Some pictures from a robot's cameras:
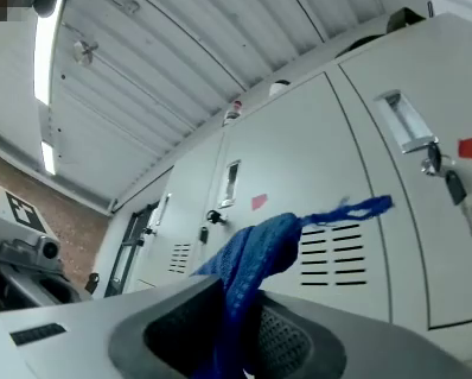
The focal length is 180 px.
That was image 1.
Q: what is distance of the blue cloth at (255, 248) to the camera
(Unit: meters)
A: ~0.095 m.
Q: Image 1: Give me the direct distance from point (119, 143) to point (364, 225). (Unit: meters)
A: ~2.764 m.
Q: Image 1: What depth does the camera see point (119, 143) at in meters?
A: ~2.188 m.
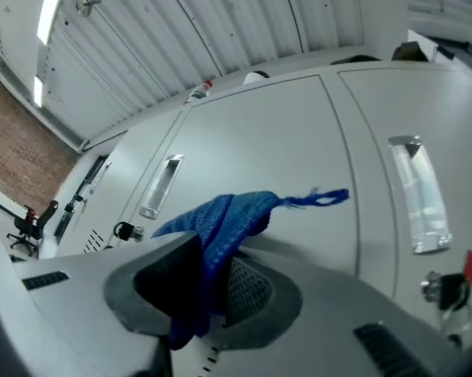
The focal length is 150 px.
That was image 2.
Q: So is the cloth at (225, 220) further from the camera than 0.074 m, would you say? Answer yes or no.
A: Yes.
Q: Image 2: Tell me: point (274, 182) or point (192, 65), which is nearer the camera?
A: Point (274, 182).
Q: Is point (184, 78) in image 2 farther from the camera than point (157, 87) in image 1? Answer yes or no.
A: No.
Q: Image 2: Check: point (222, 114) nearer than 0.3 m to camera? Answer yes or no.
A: Yes.
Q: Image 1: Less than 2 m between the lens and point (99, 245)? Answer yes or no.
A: No.
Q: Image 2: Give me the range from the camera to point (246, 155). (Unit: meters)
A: ~0.172 m.
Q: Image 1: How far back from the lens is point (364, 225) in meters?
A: ~0.153 m.
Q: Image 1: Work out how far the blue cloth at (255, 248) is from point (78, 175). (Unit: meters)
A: ~4.590 m.
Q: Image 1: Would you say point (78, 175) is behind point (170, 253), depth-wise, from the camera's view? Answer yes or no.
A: Yes.
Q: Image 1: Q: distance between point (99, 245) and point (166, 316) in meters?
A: ~5.162 m.
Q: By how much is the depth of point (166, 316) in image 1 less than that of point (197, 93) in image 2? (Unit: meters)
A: 0.340 m.
